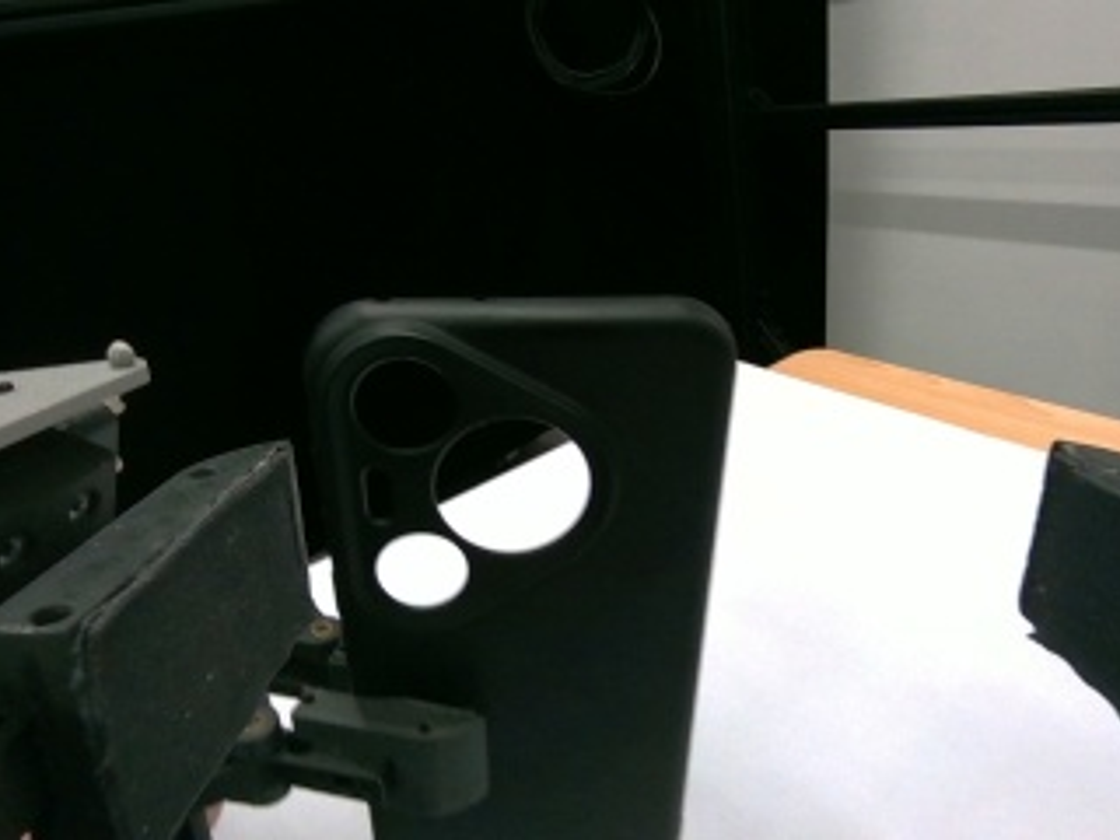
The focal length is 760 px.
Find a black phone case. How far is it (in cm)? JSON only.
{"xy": [561, 645], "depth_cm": 15.5}
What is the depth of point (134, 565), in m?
0.06
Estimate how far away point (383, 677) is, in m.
0.16
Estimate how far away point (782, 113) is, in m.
1.38
